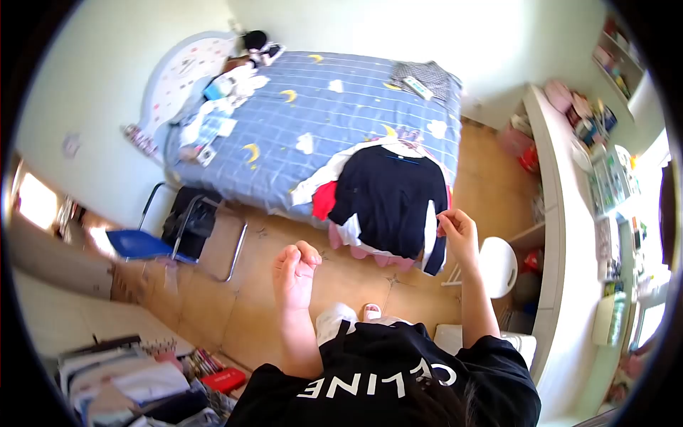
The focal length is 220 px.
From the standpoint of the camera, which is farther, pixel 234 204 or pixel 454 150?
pixel 234 204

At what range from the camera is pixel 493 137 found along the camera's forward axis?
1574 millimetres

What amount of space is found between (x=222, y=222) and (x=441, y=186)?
158.8 centimetres

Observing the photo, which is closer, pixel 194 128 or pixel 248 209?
pixel 194 128

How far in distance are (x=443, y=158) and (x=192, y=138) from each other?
1663mm

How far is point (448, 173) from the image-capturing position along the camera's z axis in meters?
1.097

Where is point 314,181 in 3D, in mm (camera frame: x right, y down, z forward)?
(-141, -176, 1120)

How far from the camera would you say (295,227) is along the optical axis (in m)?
1.610

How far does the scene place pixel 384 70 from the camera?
1.376m

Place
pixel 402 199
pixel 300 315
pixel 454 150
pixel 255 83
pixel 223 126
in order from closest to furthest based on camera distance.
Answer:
1. pixel 300 315
2. pixel 402 199
3. pixel 454 150
4. pixel 223 126
5. pixel 255 83

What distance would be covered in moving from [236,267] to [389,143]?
1340 mm

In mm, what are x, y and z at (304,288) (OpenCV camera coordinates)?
(-60, 118, 339)

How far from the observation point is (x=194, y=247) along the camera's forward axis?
114.7cm

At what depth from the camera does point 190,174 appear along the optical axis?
1244 millimetres

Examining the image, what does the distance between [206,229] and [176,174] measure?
55.6cm

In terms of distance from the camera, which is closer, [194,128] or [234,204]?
[194,128]

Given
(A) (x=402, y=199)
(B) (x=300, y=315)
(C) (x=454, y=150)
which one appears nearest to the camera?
(B) (x=300, y=315)

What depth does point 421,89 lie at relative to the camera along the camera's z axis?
1.291m

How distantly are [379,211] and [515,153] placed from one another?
179.1 cm

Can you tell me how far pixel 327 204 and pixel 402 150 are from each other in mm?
507

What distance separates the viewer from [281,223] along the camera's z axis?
5.264 feet

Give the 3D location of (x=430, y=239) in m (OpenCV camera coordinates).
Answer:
(0.411, 0.110, 0.951)

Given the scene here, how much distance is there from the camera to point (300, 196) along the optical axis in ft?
3.565
